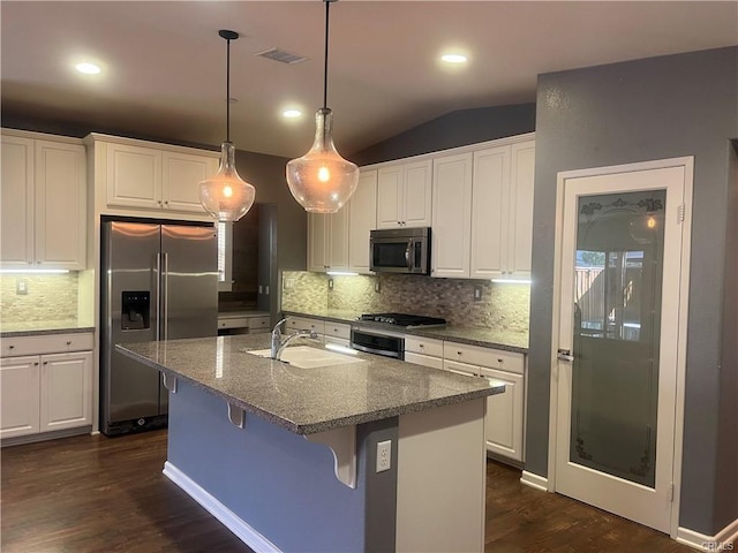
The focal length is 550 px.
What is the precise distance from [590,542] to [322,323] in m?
3.24

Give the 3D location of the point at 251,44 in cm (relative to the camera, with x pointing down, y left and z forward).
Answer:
(-137, 69, 323)

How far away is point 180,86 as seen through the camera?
400cm

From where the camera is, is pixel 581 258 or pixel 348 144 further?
pixel 348 144

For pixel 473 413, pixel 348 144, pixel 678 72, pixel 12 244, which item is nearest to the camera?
pixel 473 413

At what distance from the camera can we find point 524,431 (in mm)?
3844

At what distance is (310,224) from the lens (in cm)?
624

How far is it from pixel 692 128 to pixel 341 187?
6.36ft

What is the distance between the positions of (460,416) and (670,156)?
188 centimetres

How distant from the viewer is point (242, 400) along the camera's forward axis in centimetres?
214

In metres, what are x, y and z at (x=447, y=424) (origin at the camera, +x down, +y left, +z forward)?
(0.65, -0.35, 2.42)

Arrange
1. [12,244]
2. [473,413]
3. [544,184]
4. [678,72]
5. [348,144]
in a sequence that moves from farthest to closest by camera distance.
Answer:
[348,144], [12,244], [544,184], [678,72], [473,413]

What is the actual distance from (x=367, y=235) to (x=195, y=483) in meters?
2.86

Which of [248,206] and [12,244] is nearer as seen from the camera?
[248,206]

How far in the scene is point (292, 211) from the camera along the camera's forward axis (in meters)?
6.17

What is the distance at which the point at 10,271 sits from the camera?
14.7 feet

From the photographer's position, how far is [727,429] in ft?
9.71

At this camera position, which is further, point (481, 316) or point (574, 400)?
point (481, 316)

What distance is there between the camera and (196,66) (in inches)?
142

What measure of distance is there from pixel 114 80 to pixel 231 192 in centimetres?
152

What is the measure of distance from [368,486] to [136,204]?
11.6 ft

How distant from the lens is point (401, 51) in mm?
3281

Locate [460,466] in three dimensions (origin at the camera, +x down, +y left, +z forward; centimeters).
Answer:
(86, -41, 248)
